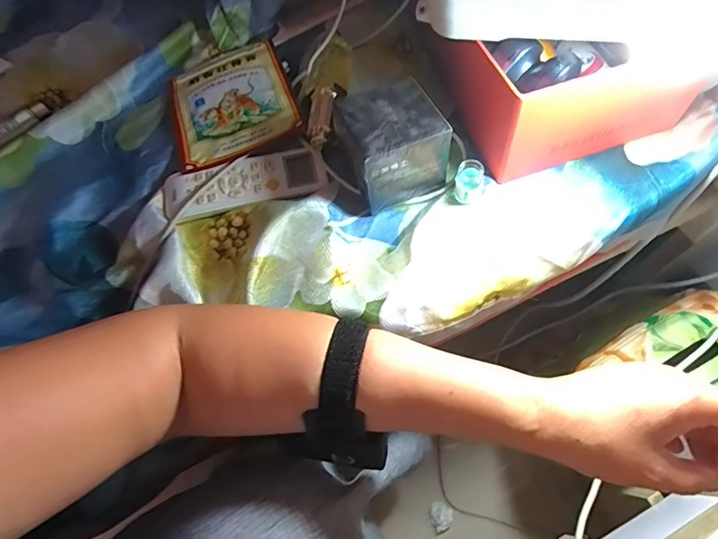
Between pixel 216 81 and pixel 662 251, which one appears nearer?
pixel 216 81

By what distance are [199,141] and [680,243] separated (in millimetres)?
591

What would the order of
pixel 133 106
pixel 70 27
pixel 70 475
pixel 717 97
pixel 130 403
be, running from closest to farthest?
1. pixel 70 475
2. pixel 130 403
3. pixel 717 97
4. pixel 133 106
5. pixel 70 27

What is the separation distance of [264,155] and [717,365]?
48.2cm

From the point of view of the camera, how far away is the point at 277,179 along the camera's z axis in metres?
0.362

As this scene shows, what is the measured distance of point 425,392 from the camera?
9.54 inches

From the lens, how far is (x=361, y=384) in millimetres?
249

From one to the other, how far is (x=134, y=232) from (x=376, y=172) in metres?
0.199

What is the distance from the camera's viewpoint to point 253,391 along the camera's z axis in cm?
24.8

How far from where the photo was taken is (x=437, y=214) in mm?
342

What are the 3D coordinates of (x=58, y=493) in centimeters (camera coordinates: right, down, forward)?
(-13.8, 10.4, 20.7)

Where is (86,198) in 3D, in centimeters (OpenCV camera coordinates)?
(-23.0, -6.0, 37.8)

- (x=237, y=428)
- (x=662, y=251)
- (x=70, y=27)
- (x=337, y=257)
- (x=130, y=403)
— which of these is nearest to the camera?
(x=130, y=403)

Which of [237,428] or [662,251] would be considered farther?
[662,251]

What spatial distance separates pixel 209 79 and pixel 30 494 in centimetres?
36.2

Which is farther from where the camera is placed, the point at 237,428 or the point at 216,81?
the point at 216,81

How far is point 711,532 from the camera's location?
13.48 inches

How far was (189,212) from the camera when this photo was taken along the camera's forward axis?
355 millimetres

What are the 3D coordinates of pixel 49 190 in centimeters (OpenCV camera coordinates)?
(-26.0, -6.7, 38.1)

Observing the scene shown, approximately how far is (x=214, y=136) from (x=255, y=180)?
0.070 m

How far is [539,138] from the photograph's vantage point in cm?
30.8

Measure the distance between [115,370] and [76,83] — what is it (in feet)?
1.142

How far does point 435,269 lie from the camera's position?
0.327m
